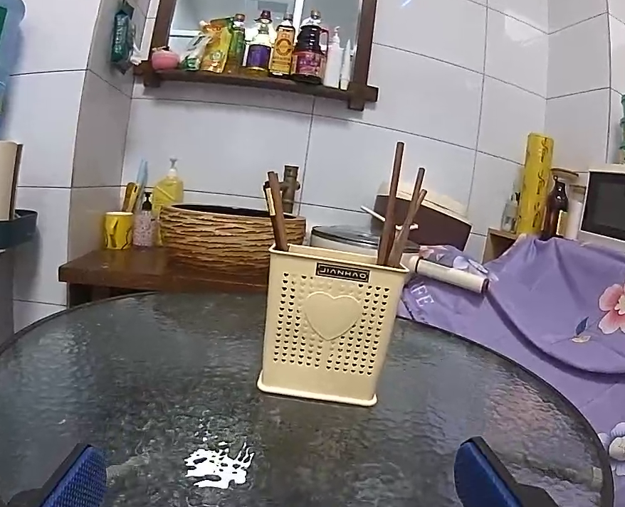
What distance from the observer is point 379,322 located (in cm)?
44.4

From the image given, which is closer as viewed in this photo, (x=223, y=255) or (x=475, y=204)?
(x=223, y=255)

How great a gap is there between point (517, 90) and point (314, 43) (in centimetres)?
79.3

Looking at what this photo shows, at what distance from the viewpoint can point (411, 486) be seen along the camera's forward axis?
318 millimetres

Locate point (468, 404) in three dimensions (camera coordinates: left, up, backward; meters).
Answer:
(-0.196, -0.181, -0.493)

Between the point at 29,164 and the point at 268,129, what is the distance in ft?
2.42

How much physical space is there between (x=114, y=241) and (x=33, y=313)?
1.044 feet

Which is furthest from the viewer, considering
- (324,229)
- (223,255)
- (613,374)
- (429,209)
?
(429,209)

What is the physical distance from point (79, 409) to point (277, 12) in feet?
4.49

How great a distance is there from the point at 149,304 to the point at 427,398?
48.0cm

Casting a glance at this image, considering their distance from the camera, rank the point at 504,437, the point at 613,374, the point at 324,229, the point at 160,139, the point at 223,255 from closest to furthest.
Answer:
the point at 504,437 → the point at 613,374 → the point at 223,255 → the point at 324,229 → the point at 160,139

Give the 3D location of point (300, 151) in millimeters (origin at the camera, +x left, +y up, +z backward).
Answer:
(35, 331, -1393)

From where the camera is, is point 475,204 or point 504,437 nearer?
point 504,437

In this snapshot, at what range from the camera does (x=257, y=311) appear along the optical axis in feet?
2.50

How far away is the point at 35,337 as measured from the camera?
48.7cm

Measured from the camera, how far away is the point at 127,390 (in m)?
0.41

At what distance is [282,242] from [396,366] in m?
0.25

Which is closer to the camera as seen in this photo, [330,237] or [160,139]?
[330,237]

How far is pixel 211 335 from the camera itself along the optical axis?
606 millimetres

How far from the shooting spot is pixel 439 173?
4.804 ft

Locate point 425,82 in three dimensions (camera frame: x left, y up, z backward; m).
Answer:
(-0.394, 0.603, -1.410)

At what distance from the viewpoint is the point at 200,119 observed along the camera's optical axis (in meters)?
1.33

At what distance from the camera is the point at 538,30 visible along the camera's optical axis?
142.3cm
